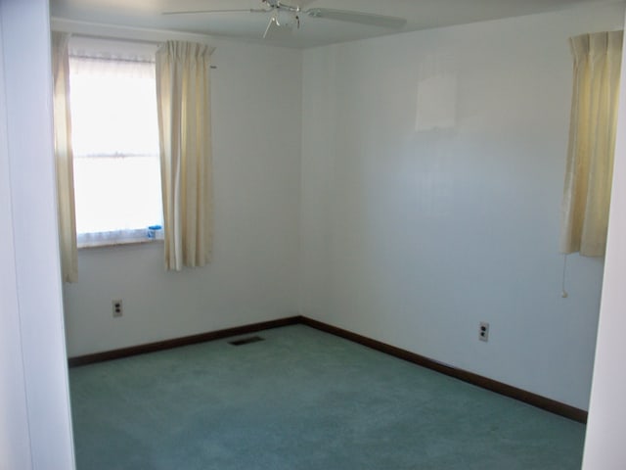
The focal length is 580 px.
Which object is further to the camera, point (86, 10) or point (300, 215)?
point (300, 215)

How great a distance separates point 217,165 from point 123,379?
1725 millimetres

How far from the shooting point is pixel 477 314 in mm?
3822

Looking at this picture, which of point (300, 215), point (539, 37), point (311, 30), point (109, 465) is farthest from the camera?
point (300, 215)

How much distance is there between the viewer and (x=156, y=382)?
12.5 feet

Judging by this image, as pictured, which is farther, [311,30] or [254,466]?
[311,30]

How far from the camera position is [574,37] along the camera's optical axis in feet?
10.1

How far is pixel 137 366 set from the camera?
4.07 meters

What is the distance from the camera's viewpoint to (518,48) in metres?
3.45

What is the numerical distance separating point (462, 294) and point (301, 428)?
144cm

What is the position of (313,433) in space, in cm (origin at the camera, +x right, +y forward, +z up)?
(0, 314, -107)

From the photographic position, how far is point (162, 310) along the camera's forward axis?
4430 mm

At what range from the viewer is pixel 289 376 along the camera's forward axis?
3.94m

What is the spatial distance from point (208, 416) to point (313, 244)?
2057 mm

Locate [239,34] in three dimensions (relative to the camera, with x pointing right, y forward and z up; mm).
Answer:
(-535, 4211, 1450)

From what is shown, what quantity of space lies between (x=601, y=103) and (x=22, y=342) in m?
3.02

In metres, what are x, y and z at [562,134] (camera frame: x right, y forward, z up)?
(1.41, 3.29, 0.57)

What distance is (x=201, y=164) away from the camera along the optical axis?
4.29 metres

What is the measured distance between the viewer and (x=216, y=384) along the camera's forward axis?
3.79m

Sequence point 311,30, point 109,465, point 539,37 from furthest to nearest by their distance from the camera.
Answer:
1. point 311,30
2. point 539,37
3. point 109,465

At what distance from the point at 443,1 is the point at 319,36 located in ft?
4.53

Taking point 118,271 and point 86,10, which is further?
point 118,271

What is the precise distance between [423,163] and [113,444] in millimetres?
2628
